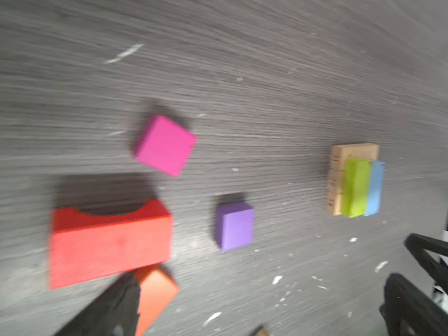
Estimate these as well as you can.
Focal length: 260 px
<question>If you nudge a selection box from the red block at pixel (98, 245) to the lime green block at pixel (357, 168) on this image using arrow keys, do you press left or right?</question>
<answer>right</answer>
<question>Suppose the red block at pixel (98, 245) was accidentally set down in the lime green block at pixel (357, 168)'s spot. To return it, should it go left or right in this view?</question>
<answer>left</answer>
